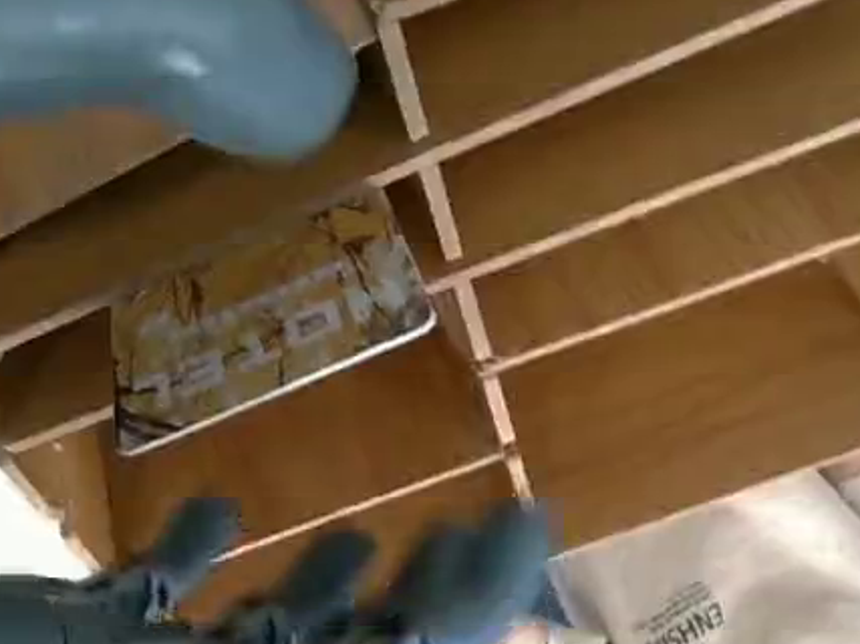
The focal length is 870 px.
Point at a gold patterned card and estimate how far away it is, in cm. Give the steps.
Position in the image: (266, 327)
Endpoints: (114, 379), (412, 255)
Span in the image = √((412 − 114)² + (379 − 255)²) = 323 px
Physical span ≈ 5.4 cm
Depth = focal length × physical span / span in the image = 870 × 5.4 / 323 = 14.5 cm
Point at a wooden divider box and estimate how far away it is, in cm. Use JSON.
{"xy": [693, 172], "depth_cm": 16.4}
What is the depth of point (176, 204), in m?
0.160
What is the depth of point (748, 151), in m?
0.162
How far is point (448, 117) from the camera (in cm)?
15.1
